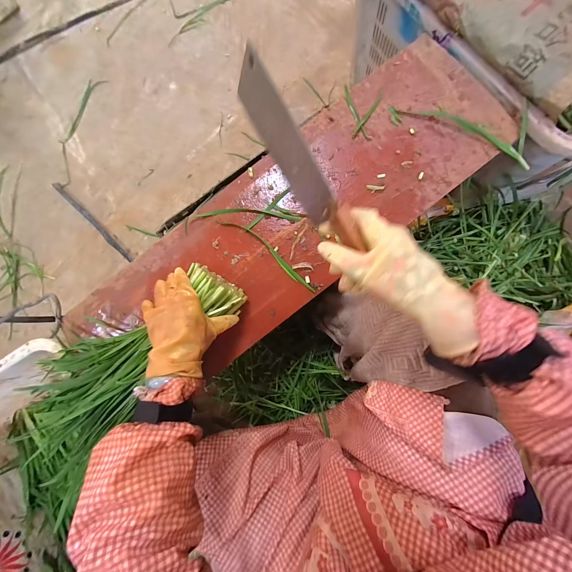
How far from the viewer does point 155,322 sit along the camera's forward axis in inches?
14.10

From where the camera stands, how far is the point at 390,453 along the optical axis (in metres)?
0.367

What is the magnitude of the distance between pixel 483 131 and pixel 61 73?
1.543 meters

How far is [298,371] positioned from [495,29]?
0.757 meters

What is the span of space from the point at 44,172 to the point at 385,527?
4.669 feet

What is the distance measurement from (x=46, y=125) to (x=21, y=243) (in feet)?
1.584

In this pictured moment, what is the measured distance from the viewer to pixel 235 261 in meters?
0.473

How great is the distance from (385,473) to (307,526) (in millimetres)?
141

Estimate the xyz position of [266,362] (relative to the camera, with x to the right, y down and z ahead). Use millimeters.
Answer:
(-55, 215, 708)

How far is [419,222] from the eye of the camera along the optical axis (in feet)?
1.955

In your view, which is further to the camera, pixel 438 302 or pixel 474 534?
pixel 474 534

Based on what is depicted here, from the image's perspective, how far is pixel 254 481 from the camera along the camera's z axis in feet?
1.303

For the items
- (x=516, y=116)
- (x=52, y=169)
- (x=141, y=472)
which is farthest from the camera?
(x=52, y=169)

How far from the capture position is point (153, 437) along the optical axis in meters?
0.257

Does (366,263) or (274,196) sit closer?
(366,263)

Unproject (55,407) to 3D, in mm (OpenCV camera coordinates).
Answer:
(-427, 225, 467)

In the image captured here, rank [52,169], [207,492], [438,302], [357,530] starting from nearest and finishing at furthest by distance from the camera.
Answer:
[438,302]
[357,530]
[207,492]
[52,169]

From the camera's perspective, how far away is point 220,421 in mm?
524

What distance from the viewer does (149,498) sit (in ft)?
0.784

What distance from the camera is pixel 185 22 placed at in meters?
0.989

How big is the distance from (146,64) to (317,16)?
0.687 meters

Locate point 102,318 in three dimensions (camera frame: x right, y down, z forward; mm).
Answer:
(-359, 64, 493)

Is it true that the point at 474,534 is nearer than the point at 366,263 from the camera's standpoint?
No
